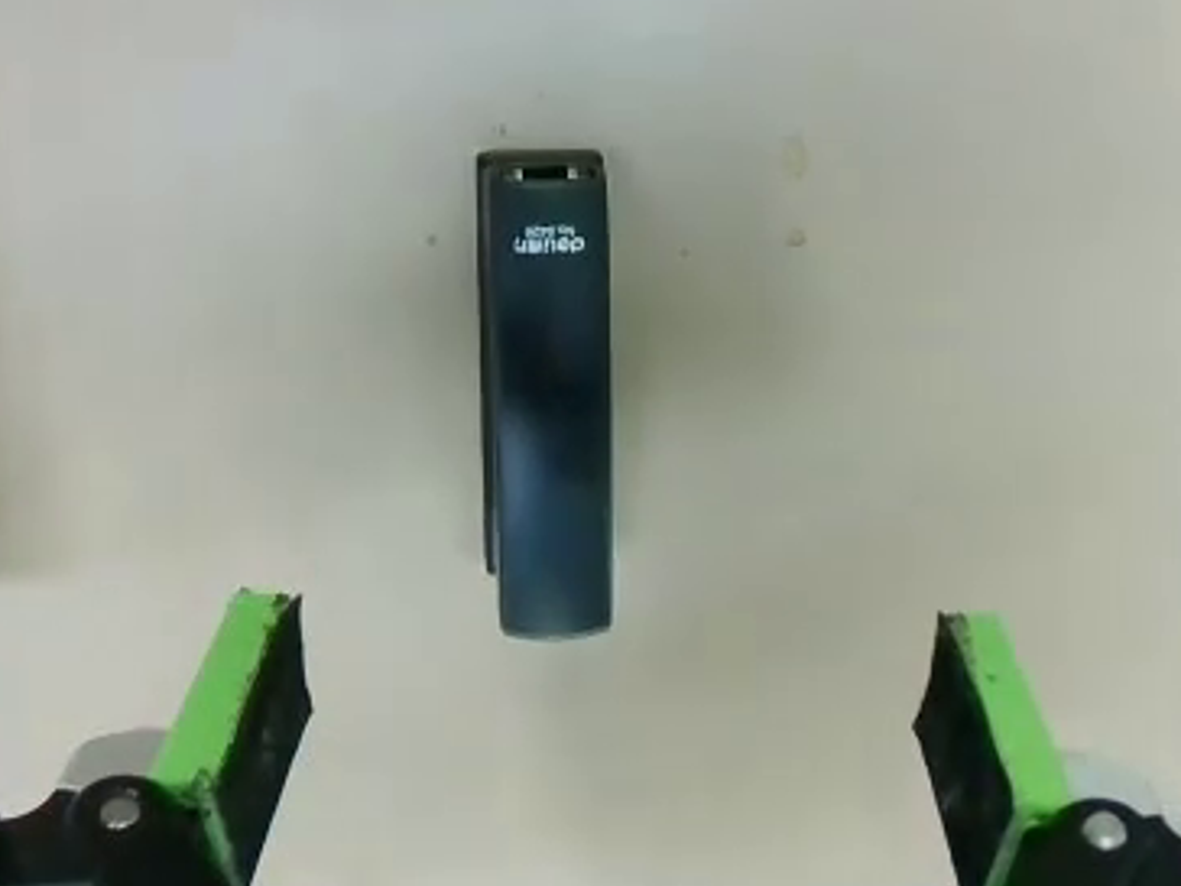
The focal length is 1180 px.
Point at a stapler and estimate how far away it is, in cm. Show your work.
Pixel: (549, 397)
Edge pixels: (541, 150), (549, 636)
Span in the image = √((549 − 541)² + (636 − 150)²) = 486 px
Real span ≈ 11.5 cm
Distance from the camera = focal length × real span / span in the image = 1180 × 11.5 / 486 = 27.9 cm
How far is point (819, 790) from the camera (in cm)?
33.3
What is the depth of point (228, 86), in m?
0.287
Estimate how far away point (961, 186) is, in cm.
28.6
